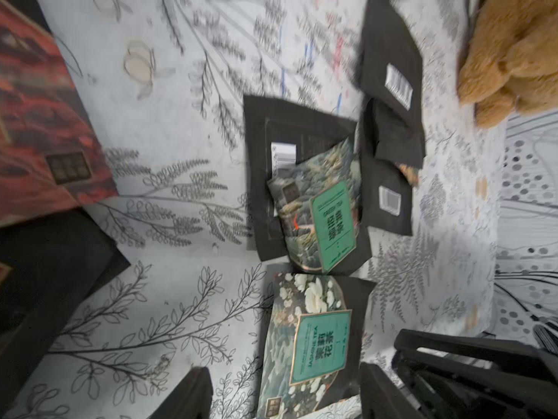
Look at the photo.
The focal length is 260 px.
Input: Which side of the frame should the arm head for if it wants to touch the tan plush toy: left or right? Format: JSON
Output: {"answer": "right"}
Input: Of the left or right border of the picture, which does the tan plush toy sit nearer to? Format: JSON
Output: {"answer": "right"}
